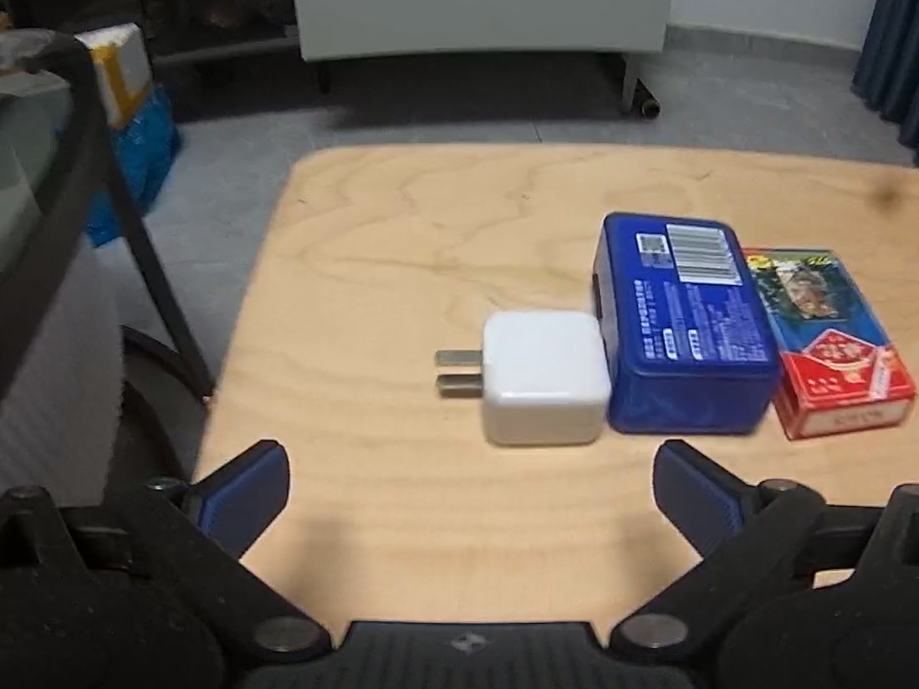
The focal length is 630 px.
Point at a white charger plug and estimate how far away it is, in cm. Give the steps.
Location: (542, 375)
Edge pixels: (523, 311), (523, 445)
Apparent span = 445 − 311 = 134 px
Actual span ≈ 4.6 cm
Distance from the camera = focal length × actual span / apparent span = 630 × 4.6 / 134 = 21.6 cm
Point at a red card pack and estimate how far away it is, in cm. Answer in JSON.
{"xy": [829, 350], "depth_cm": 21.7}
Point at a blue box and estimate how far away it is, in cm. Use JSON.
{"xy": [678, 334], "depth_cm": 20.5}
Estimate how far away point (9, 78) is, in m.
0.331
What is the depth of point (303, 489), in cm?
19.8
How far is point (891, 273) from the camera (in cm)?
28.1
